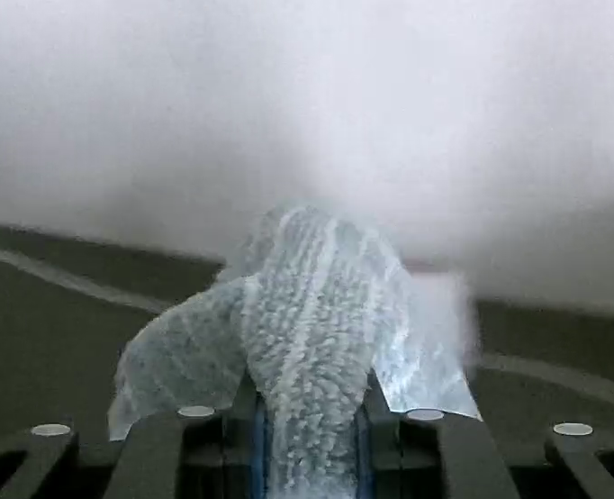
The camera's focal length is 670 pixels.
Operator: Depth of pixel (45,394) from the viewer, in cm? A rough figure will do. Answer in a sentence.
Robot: Pixel (45,394) sits 38 cm from the camera.
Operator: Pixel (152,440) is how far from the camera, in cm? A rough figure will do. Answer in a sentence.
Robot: The distance between the camera and pixel (152,440) comes out to 9 cm.
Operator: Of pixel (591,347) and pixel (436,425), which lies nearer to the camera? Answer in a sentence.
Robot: Between pixel (436,425) and pixel (591,347), the nearer to the camera turns out to be pixel (436,425).
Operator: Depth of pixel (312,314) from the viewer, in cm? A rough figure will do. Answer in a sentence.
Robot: In camera coordinates, pixel (312,314) has a depth of 13 cm.
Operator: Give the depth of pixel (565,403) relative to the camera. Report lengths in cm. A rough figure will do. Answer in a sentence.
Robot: From the lens, pixel (565,403) is about 36 cm away.
